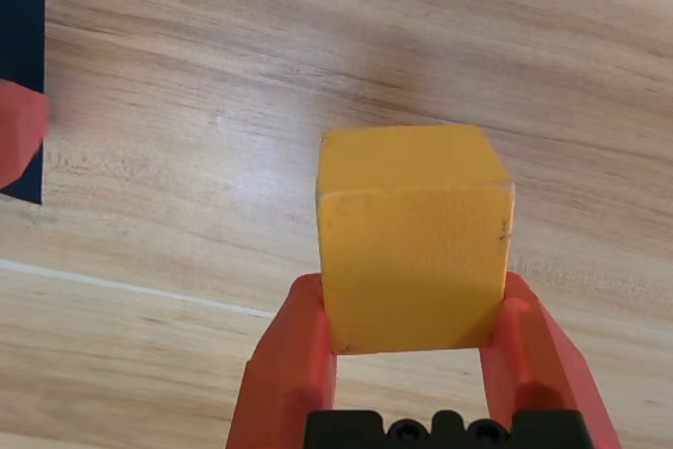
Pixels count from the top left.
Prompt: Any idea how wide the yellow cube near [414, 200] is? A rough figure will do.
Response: roughly 4 cm

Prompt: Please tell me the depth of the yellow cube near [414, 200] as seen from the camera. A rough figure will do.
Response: roughly 11 cm

